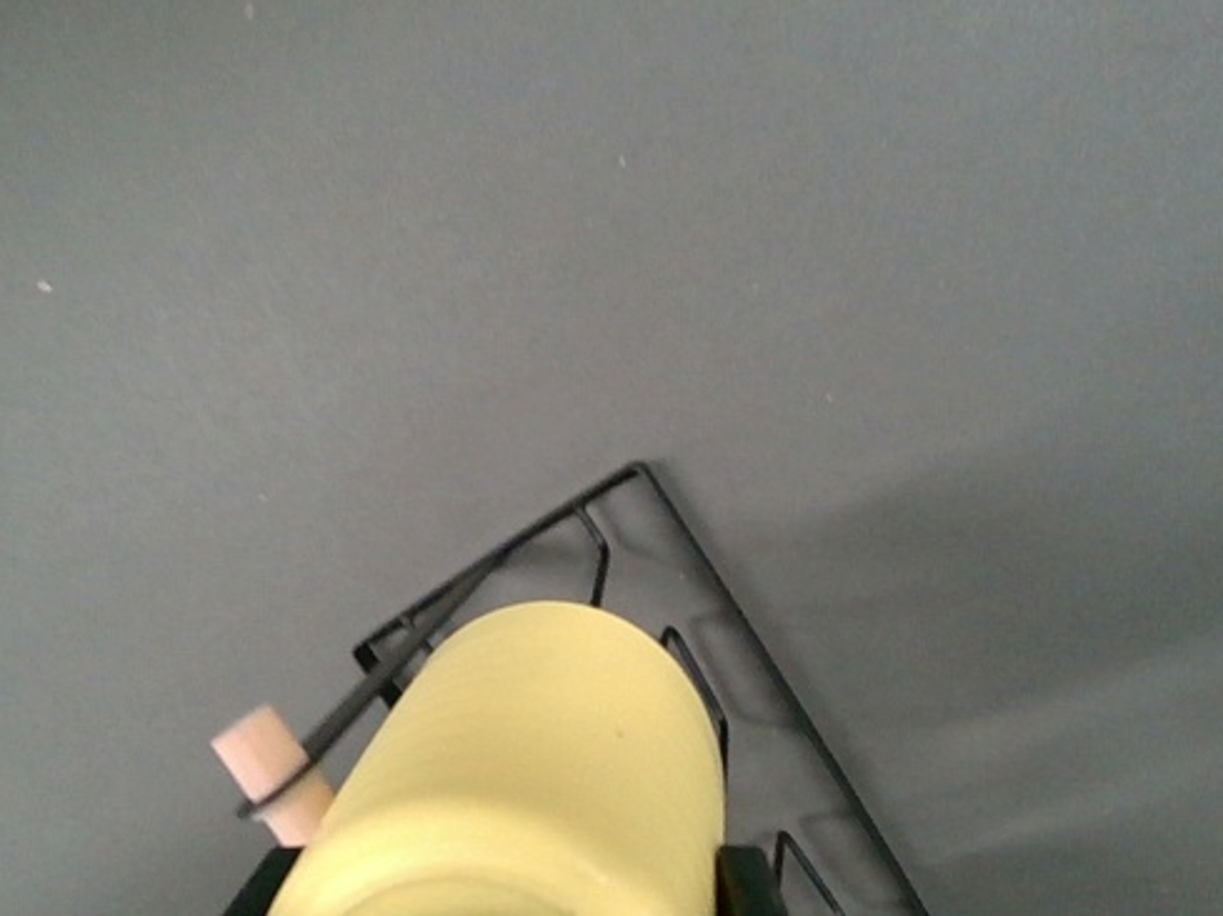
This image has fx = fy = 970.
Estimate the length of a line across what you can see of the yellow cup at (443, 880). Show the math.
Actual span ≈ 5.6 cm
Endpoints: (286, 880), (714, 880)
Span in pixels = 714 - 286 = 428 px
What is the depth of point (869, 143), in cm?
29.8
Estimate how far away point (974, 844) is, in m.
0.349
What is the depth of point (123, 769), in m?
0.405
